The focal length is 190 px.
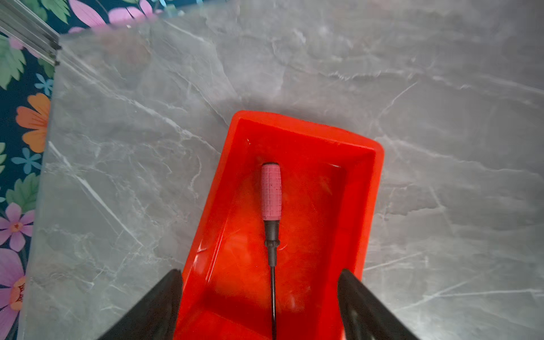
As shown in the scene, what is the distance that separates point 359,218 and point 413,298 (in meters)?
0.104

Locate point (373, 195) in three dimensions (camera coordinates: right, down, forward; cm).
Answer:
(8.8, 1.9, 15.2)

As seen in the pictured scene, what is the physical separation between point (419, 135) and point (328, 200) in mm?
125

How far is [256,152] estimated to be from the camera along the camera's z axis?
0.748 ft

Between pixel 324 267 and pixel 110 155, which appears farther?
pixel 110 155

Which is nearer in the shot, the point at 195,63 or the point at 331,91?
the point at 331,91

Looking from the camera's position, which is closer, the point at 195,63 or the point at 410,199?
the point at 410,199

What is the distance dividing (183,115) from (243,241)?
17.5 cm

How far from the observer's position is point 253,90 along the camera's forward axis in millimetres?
253

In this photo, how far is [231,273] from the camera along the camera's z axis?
0.204 meters

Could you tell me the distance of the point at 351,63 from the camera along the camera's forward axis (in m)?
0.245

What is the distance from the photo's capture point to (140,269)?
221mm

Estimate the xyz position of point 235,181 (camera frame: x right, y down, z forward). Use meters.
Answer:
(-0.032, 0.011, 0.213)

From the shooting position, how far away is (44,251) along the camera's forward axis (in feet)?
0.793

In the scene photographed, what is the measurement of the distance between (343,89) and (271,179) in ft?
0.476

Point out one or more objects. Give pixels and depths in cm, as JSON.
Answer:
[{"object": "screwdriver", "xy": [271, 206], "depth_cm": 19.1}]

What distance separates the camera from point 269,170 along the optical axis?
0.199m

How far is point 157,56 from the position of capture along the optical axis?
0.287 meters
